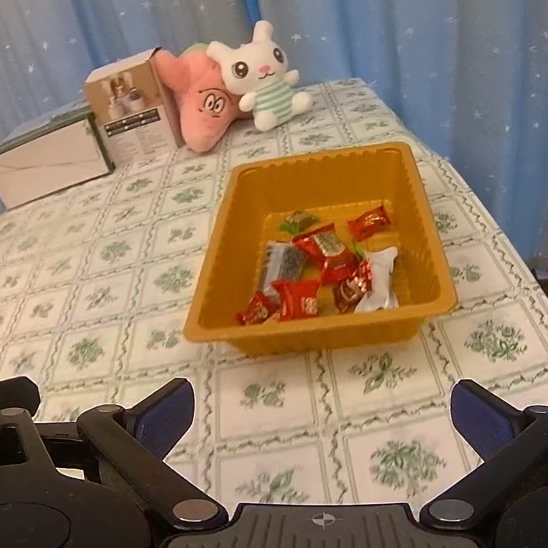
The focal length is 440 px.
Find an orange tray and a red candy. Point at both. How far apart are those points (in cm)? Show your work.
Orange tray: at (335, 185), depth: about 52.8 cm
Red candy: at (299, 296), depth: about 38.9 cm
Gap across the image: about 13.5 cm
Depth gap = 52.8 - 38.9 = 13.9 cm
Straight-line distance = sqrt(gap across the image^2 + depth gap^2) = sqrt(13.5^2 + 13.9^2) = 19.4 cm
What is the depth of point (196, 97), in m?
0.714
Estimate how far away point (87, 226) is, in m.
0.623
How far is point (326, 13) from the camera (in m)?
0.788
